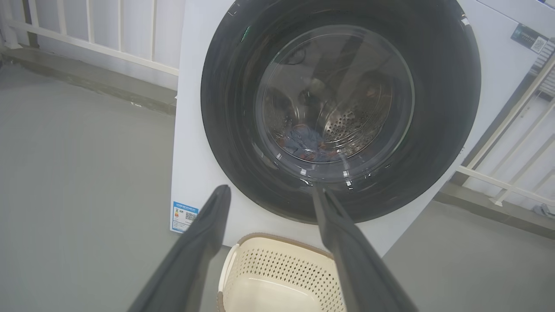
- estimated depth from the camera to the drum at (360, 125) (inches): 17
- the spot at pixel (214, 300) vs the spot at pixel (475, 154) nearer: spot at pixel (214, 300)
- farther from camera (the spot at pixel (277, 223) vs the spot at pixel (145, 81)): spot at pixel (145, 81)
